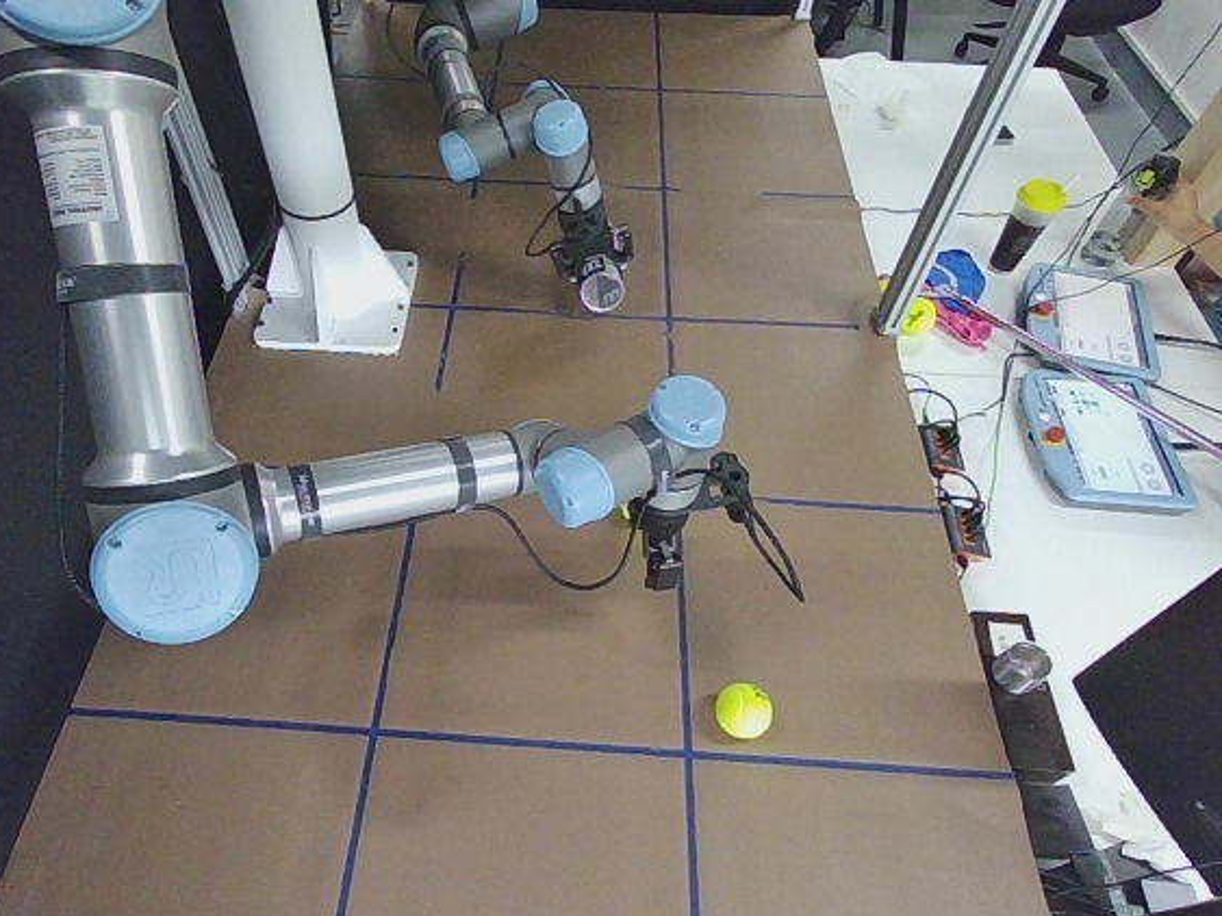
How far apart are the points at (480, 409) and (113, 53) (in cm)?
84.4
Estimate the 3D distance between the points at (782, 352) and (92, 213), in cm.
114.0
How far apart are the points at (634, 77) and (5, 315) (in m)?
1.57
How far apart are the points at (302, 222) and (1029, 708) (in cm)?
128.7
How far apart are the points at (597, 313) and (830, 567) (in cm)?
61.4
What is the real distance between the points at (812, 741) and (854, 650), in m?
0.15
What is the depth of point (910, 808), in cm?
96.6
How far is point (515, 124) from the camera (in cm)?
125.8
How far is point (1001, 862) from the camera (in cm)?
93.4
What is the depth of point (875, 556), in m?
1.17
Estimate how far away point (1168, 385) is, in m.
1.51
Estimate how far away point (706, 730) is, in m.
1.02
